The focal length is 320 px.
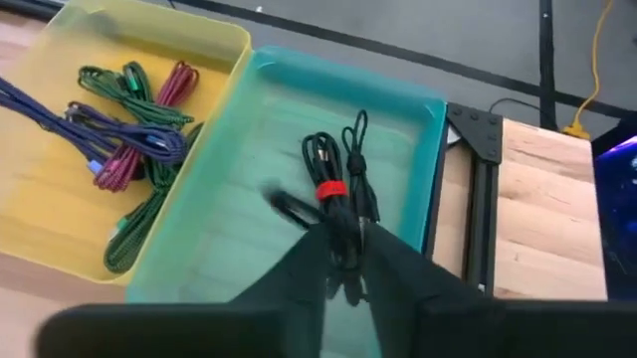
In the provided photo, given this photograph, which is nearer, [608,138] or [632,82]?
[608,138]

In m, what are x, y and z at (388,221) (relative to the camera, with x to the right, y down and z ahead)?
(0.070, 0.038, 0.309)

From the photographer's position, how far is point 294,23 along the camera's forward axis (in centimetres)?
165.1

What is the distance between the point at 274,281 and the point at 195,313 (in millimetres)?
31

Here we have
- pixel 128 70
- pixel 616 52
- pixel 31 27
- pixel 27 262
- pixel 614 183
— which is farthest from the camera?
pixel 616 52

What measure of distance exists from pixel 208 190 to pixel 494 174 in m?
0.279

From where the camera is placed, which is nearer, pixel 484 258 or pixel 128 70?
pixel 484 258

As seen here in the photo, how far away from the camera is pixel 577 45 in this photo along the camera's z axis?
1.731m

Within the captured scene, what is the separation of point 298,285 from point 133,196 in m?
0.296

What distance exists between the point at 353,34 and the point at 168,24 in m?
1.478

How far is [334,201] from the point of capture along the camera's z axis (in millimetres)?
291

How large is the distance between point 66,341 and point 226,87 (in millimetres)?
276

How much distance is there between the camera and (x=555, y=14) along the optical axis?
1.825 m

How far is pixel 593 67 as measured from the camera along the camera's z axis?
1.672 m

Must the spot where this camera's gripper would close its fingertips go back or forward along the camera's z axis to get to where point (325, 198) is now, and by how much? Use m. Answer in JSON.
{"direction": "forward", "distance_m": 0.186}

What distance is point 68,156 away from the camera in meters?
0.320

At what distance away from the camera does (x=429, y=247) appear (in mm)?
258

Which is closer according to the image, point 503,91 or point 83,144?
point 83,144

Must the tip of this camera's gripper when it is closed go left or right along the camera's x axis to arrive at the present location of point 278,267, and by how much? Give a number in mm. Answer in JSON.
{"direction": "left", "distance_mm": 19}

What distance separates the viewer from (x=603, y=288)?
29.9 cm

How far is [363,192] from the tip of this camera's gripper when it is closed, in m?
0.197

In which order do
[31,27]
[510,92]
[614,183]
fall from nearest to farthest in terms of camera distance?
[31,27], [614,183], [510,92]

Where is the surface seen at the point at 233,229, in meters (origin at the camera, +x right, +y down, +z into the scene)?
(-0.076, 0.044, 0.299)

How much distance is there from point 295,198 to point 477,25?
1905mm

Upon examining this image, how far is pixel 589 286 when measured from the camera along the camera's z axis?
0.299 meters

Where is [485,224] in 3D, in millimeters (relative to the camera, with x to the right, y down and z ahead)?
(160, 40, 303)

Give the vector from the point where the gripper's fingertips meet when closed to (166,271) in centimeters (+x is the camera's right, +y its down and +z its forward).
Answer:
(-12.9, 5.4, 14.8)
